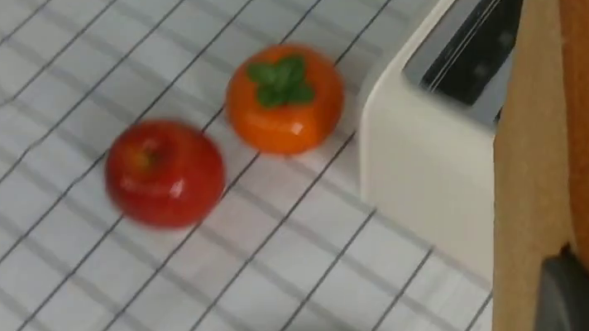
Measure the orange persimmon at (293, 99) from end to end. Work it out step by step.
Real size ~ 8.4 cm
Opposite edges: (226, 99), (343, 99)
Size in the image = 343 - 226 = 117 px
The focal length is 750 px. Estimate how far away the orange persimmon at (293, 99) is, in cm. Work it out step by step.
Depth = focal length * real size / size in the image = 750 * 8.4 / 117 = 53.8 cm
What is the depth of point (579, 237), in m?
0.109
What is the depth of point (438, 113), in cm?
37.7
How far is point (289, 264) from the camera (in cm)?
51.8
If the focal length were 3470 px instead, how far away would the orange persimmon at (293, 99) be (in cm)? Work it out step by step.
Depth = focal length * real size / size in the image = 3470 * 8.4 / 117 = 249.1 cm
